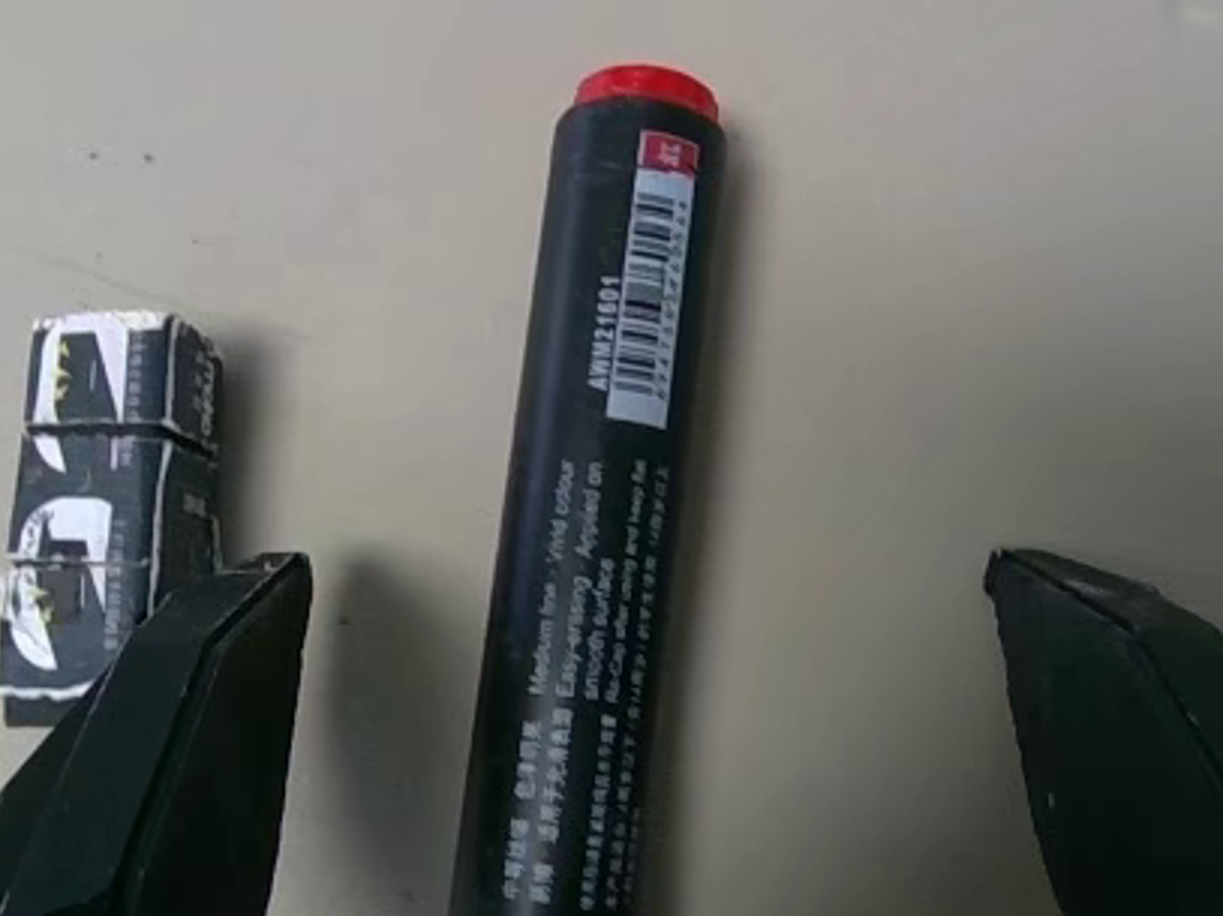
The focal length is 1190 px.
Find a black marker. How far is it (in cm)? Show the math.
Position in the image: (593, 563)
Edges: (497, 563), (670, 583)
Apparent size = √((670 − 497)² + (583 − 563)²) = 174 px
Real size ≈ 1.7 cm
Distance = focal length × real size ÷ apparent size = 1190 × 1.7 ÷ 174 = 11.6 cm
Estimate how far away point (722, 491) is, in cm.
12.5
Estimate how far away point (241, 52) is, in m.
0.141
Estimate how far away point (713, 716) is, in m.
0.121
